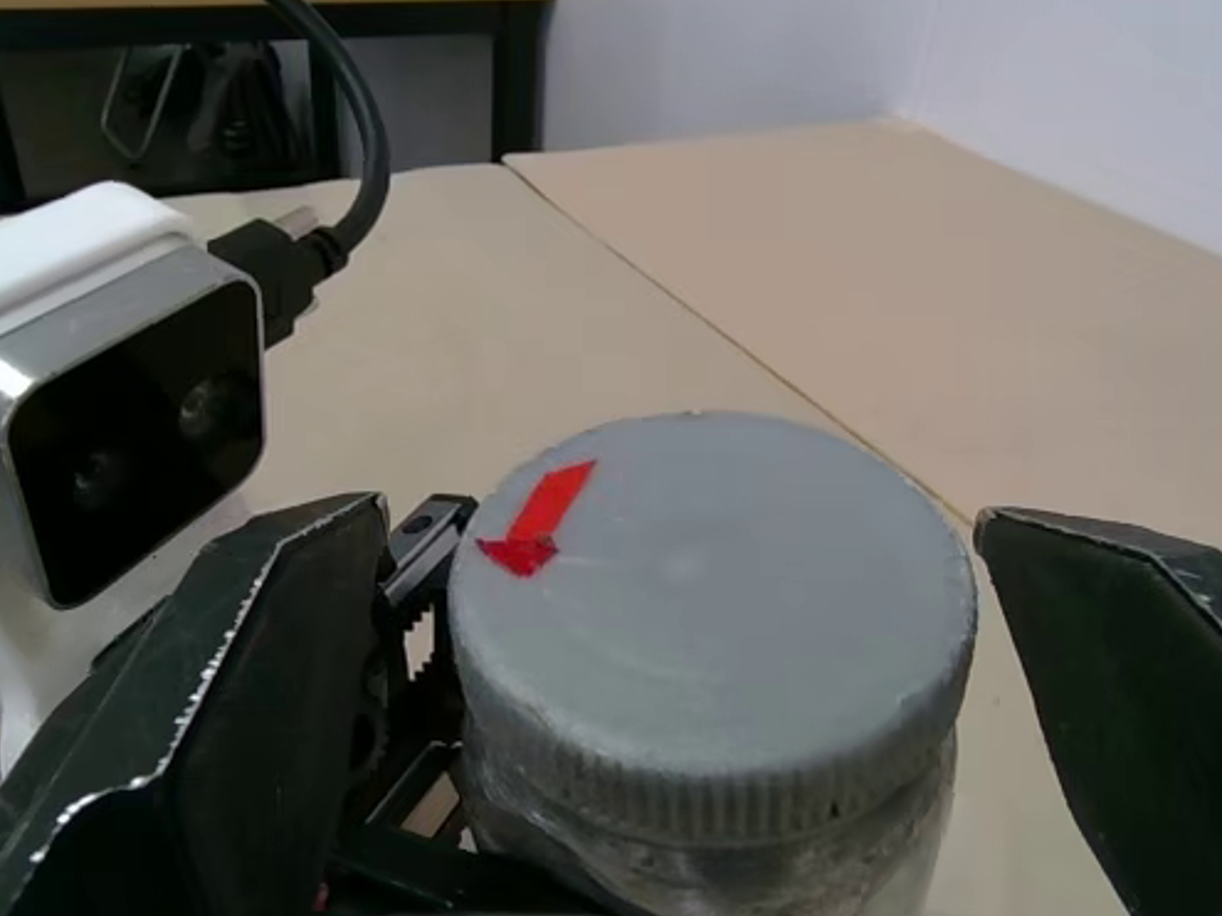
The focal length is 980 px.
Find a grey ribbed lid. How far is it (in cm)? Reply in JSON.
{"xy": [734, 657], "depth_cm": 7.5}
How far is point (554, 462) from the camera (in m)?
0.094
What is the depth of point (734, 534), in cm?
8.5
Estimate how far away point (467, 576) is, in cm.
8.1
